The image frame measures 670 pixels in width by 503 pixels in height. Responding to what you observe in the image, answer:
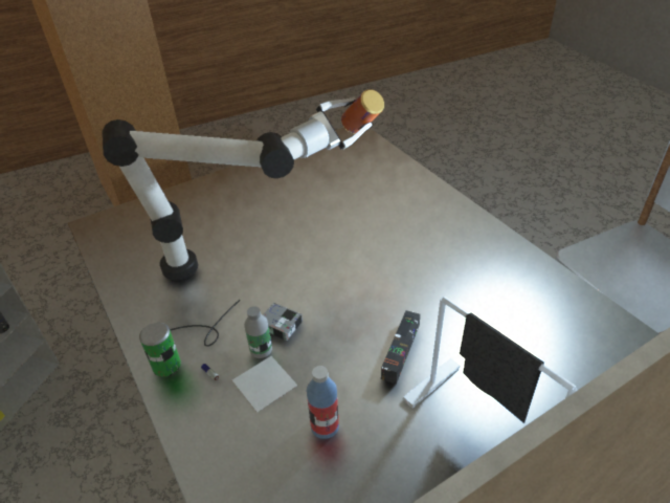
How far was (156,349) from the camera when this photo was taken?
122.0cm

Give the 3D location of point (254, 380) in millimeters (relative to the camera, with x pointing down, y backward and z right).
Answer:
(294, -1269, -182)

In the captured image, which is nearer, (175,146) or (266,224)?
(175,146)

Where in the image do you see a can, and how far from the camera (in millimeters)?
(160, 349), 1225 millimeters

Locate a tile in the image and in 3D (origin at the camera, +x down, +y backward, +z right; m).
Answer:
[264,384], at (0.300, -1.262, -0.160)

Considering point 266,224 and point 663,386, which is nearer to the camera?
point 663,386

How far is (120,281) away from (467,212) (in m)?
1.030

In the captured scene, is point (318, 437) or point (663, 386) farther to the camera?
point (318, 437)

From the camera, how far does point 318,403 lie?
1.074m

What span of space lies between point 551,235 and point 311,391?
2034 mm

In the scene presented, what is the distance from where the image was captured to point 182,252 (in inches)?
59.24

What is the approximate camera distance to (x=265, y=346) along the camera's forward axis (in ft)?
4.263

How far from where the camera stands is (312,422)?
1.136 metres

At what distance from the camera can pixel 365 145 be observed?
2.024m

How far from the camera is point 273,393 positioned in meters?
1.242

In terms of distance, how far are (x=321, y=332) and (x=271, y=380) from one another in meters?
0.179

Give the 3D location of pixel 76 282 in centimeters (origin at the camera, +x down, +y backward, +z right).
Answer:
(14.5, -261.9, -121.1)

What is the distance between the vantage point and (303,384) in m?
1.261

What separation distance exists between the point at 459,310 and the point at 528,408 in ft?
0.731

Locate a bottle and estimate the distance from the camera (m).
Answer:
(258, 333), 1.262 m
